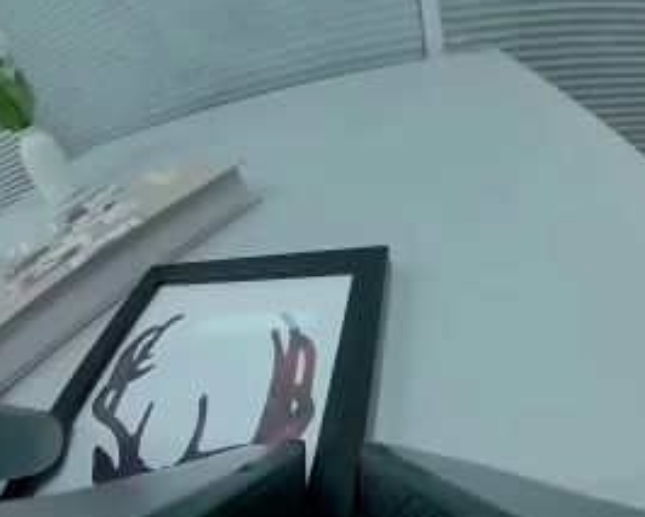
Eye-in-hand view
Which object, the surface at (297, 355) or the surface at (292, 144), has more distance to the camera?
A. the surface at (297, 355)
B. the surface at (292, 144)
B

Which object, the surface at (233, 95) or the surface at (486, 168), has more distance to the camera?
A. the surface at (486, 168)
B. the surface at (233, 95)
B

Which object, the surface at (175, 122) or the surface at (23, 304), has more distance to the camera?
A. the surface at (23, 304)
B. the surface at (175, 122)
B

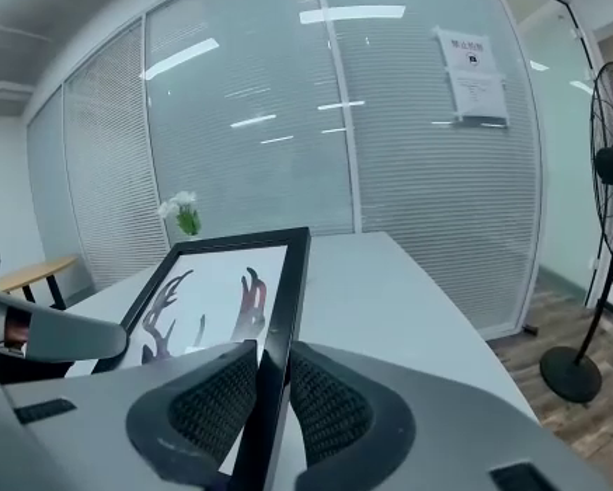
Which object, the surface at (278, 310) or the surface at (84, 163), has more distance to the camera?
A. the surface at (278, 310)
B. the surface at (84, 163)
B

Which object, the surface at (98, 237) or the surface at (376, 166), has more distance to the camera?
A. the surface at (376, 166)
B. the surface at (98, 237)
B

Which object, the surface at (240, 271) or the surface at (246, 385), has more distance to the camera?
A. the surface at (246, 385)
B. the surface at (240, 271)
B

